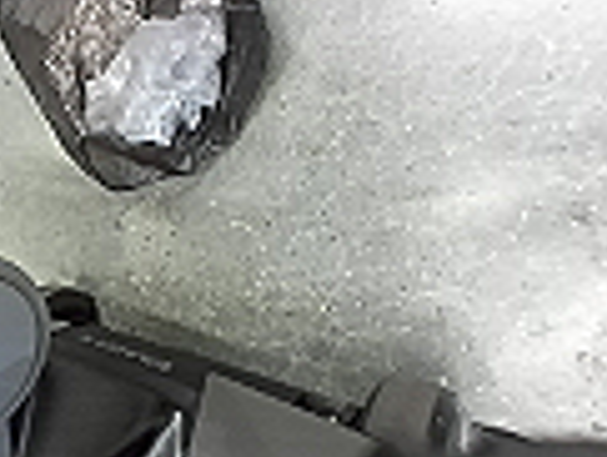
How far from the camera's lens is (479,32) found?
46.2cm

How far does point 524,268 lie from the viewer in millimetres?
460

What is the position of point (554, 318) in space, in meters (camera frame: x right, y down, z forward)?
(0.234, 0.085, 0.451)

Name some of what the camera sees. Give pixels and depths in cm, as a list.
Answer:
- grey floor [443, 218]: 48.9 cm
- pale crumple [158, 82]: 49.6 cm

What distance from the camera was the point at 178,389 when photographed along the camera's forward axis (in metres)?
0.429

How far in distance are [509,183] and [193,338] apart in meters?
0.460

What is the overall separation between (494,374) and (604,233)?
0.552 feet

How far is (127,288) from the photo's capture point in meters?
0.712

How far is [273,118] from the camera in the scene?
1.855 ft

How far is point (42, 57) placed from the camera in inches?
16.73

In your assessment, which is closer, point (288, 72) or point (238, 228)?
point (288, 72)

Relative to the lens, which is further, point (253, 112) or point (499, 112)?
point (253, 112)

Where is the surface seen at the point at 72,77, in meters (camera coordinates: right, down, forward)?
(-0.224, -0.147, 0.421)

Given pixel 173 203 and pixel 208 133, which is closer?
pixel 208 133

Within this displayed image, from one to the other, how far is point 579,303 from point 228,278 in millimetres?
397

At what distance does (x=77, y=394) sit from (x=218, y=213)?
0.279 meters

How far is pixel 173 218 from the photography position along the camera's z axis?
65.5 cm

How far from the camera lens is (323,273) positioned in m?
0.553
